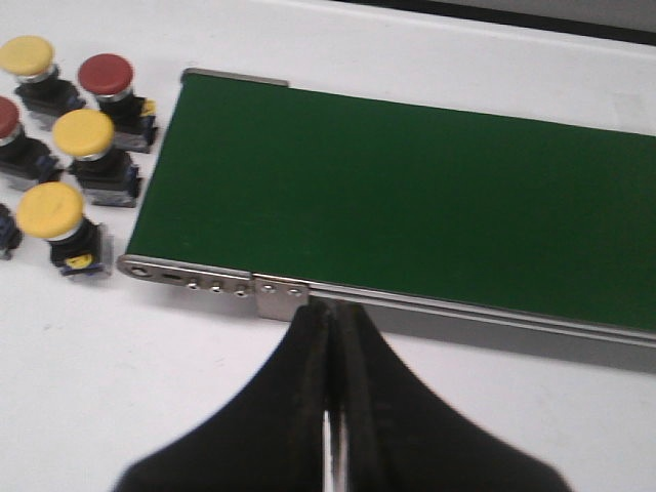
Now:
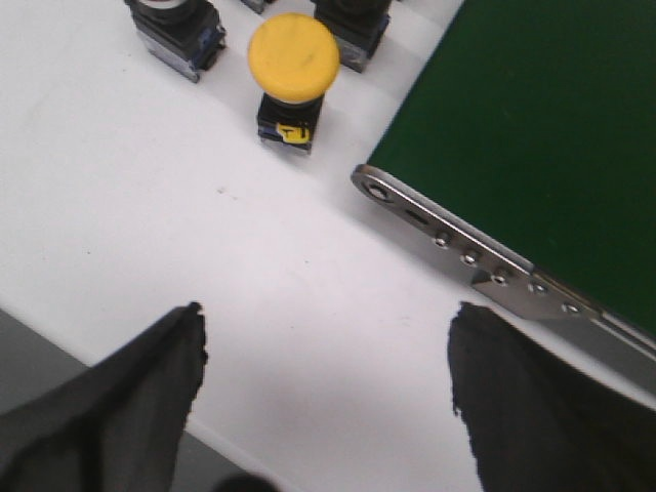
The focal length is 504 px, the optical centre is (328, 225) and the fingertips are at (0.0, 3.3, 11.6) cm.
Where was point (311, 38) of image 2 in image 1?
[56, 194]
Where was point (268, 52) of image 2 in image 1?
[29, 213]
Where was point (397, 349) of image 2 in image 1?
[220, 385]
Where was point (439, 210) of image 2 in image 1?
[176, 264]
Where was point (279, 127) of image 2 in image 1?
[68, 261]
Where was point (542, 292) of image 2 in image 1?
[272, 289]
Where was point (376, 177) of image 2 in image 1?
[131, 260]
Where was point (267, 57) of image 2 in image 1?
[29, 216]
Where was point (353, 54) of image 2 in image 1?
[121, 197]
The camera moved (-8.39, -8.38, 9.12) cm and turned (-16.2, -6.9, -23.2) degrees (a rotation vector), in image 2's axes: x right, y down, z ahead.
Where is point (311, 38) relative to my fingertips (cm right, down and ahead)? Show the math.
Same point in image 1: (56, 194)
Lens distortion: small
With the camera's turn undone = (56, 194) rotated by (16.2, 6.9, 23.2) degrees = (173, -45)
Disparity in x = 173 - 311 = -138 px
Pixels from centre = 173 - 328 = -155 px
Depth = (focal length × move right - pixels from centre × move ahead) / disparity = (504 × (-8.39) - (-155) × 9.12) / (-138) = (-4228.56 - (-1413.6)) / (-138) = -2814.96 / (-138) = 20.4 cm
Right of the camera = (x - centre x) × depth / focal length = (311 - 328) × 20.4 / 504 = -0.7 cm
Down from the camera = (y - centre y) × depth / focal length = (38 - 225) × 20.4 / 504 = -7.6 cm
From the fingertips = (right, down, depth) - fingertips = (-0.7, -7.6, 20.4) - (0.0, 3.3, 11.6) = (-0.7, -10.9, 8.8) cm
If I closed now, would that point be between the fingertips? no
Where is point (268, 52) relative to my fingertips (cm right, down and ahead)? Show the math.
Same point in image 1: (29, 213)
Lens distortion: small
With the camera's turn undone = (29, 213) rotated by (16.2, 6.9, 23.2) degrees = (143, -36)
Disparity in x = 143 - 268 = -125 px
Pixels from centre = 143 - 328 = -185 px
Depth = (focal length × move right - pixels from centre × move ahead) / disparity = (504 × (-8.39) - (-185) × 9.12) / (-125) = (-4228.56 - (-1687.2)) / (-125) = -2541.36 / (-125) = 20.3 cm
Right of the camera = (x - centre x) × depth / focal length = (268 - 328) × 20.3 / 504 = -2.4 cm
Down from the camera = (y - centre y) × depth / focal length = (52 - 225) × 20.3 / 504 = -7.0 cm
From the fingertips = (right, down, depth) - fingertips = (-2.4, -7.0, 20.3) - (0.0, 3.3, 11.6) = (-2.4, -10.3, 8.7) cm
If I closed now, would that point be between the fingertips? no
